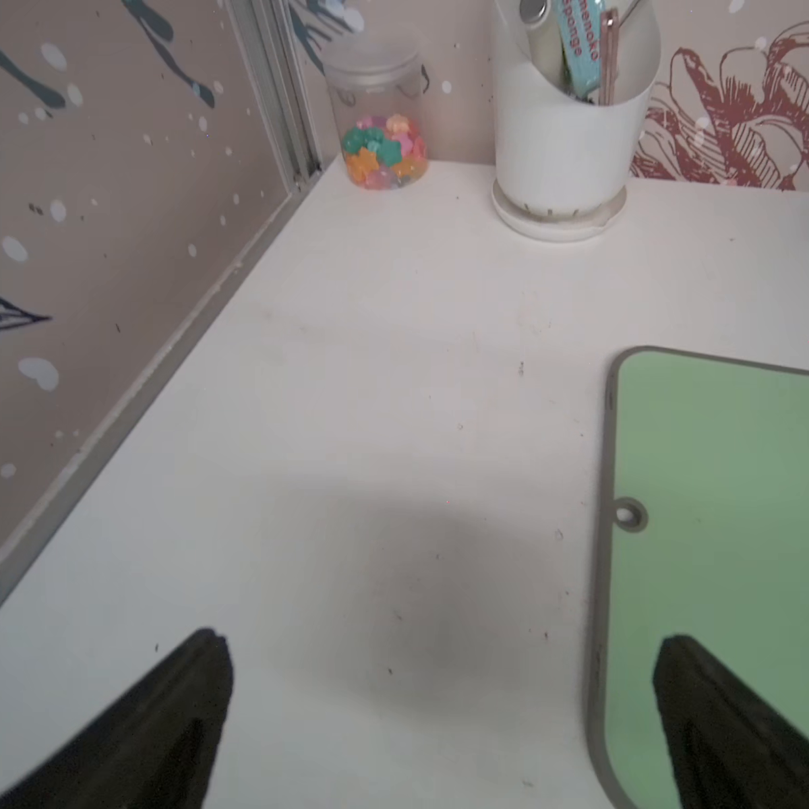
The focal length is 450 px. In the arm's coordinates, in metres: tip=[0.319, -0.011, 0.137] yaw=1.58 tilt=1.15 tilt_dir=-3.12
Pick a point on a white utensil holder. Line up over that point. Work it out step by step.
White utensil holder: at (565, 141)
Spot straight below the gripper: (462, 725)
Offset right in the image ≈ 0.083 m
Offset up in the image ≈ 0.323 m
Image right, in the arm's axes = (cos(yaw), sin(yaw)) = (cos(1.58), sin(1.58)) = (-0.009, 1.000)
Image up, in the arm's axes = (-sin(yaw), cos(yaw)) = (-1.000, -0.009)
Move = offset right × image right + offset up × image up = 0.083 × (-0.009, 1.000) + 0.323 × (-1.000, -0.009) = (-0.324, 0.080) m
Goal = tip + move = (0.319, -0.011) + (-0.324, 0.080) = (-0.005, 0.069) m
Length of the move = √((-0.324)² + 0.080²) = 0.334 m
Lined up before moving (within 0.02 m)? 0.334 ≥ 0.02, so no
